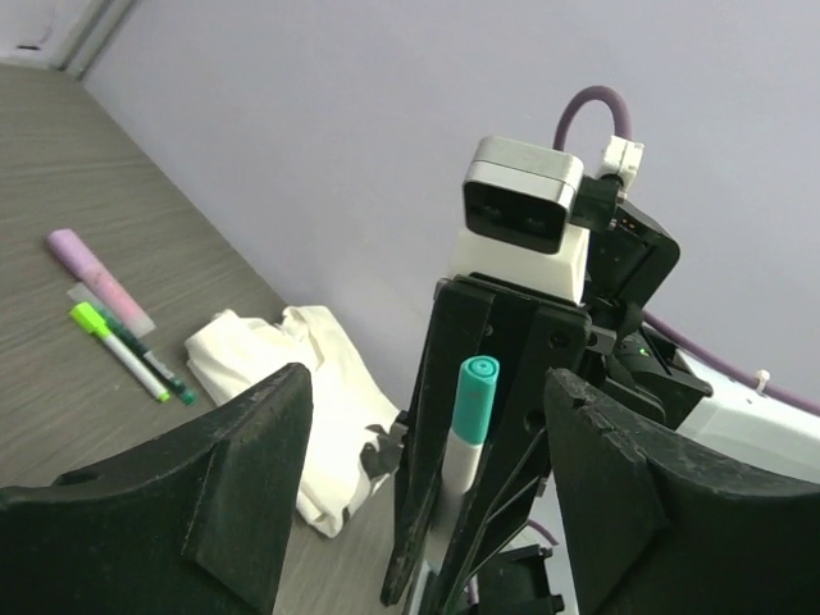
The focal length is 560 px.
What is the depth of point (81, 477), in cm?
7.5
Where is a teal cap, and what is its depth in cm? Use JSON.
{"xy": [474, 396], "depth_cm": 17.6}
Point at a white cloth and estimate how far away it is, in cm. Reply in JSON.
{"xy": [241, 349], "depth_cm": 54.1}
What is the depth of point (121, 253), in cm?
54.9
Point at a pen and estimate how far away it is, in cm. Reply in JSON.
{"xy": [82, 313], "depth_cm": 45.5}
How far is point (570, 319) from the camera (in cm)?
21.5
